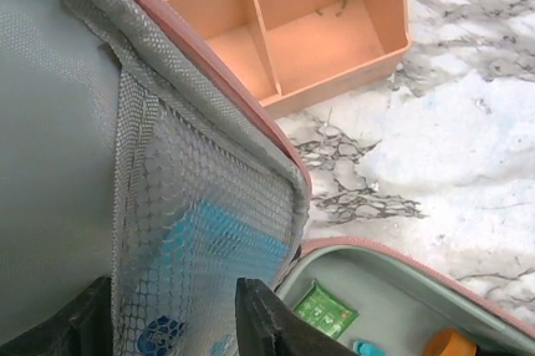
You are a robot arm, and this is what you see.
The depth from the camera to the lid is 10.9 inches.
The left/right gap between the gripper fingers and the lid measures 5.9 inches right.
